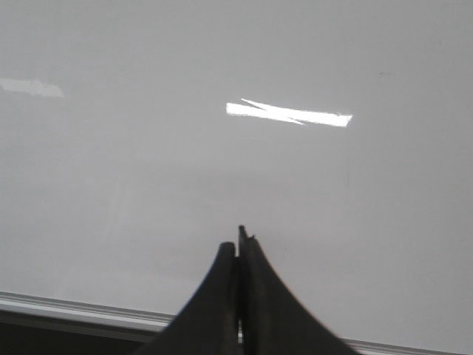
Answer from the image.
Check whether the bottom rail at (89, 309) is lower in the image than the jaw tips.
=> Yes.
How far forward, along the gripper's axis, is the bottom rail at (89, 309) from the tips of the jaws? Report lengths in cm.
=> About 18.9 cm.
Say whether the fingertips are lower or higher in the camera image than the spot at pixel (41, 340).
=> Higher.
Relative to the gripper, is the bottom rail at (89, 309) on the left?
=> Yes.
